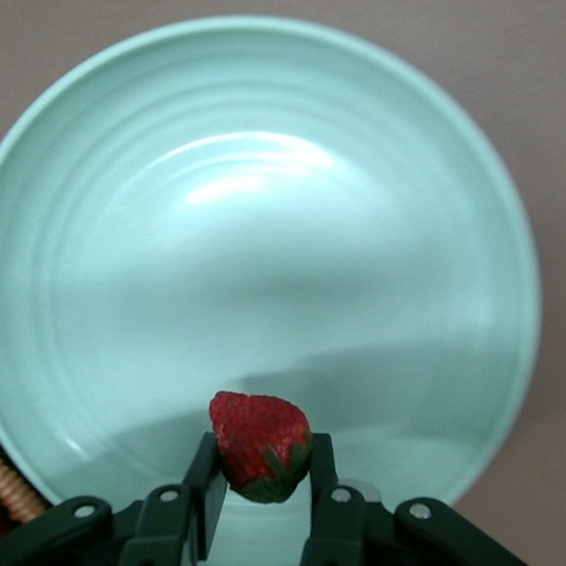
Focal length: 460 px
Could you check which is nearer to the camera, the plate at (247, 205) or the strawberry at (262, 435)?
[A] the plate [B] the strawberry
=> B
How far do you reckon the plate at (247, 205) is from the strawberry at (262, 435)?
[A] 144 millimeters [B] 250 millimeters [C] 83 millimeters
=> C
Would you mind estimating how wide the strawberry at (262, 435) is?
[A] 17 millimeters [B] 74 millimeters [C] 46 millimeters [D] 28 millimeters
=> D
